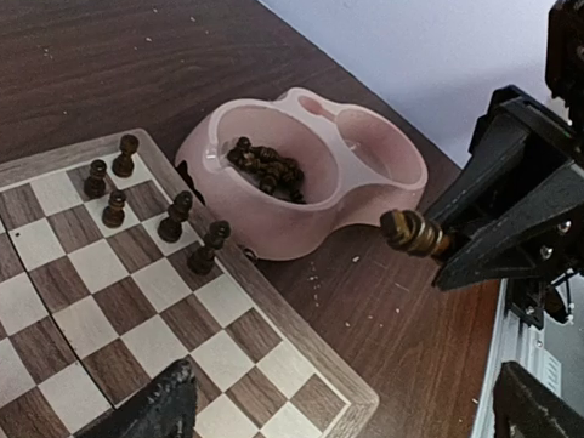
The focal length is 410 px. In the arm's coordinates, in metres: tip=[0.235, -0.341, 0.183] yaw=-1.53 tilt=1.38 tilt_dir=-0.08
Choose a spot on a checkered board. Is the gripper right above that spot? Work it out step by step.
Checkered board: pixel (79, 306)
Going straight down, the gripper lands: below the image
Offset right in the image ≈ -0.090 m
Offset up in the image ≈ 0.065 m
Image right, in the arm's axes = (cos(yaw), sin(yaw)) = (cos(-1.53), sin(-1.53)) = (0.041, -0.999)
Image up, in the arm's axes = (-sin(yaw), cos(yaw)) = (0.999, 0.041)
Move = offset right × image right + offset up × image up = -0.090 × (0.041, -0.999) + 0.065 × (0.999, 0.041) = (0.061, 0.093) m
Target = tip + move = (0.235, -0.341) + (0.061, 0.093) = (0.296, -0.248) m
Distance to move = √(0.061² + 0.093²) = 0.111 m
Lined up (within 0.02 m)? 0.111 ≥ 0.02, so no
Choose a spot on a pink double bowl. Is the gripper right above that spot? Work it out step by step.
Pink double bowl: pixel (364, 170)
Going straight down, the gripper lands: below the image
Offset right in the image ≈ 0.090 m
Offset up in the image ≈ 0.288 m
Image right, in the arm's axes = (cos(yaw), sin(yaw)) = (cos(-1.53), sin(-1.53)) = (0.041, -0.999)
Image up, in the arm's axes = (-sin(yaw), cos(yaw)) = (0.999, 0.041)
Move = offset right × image right + offset up × image up = 0.090 × (0.041, -0.999) + 0.288 × (0.999, 0.041) = (0.291, -0.078) m
Target = tip + move = (0.235, -0.341) + (0.291, -0.078) = (0.526, -0.419) m
Distance to move = √(0.291² + (-0.078)²) = 0.301 m
Lined up (within 0.02 m)? 0.301 ≥ 0.02, so no
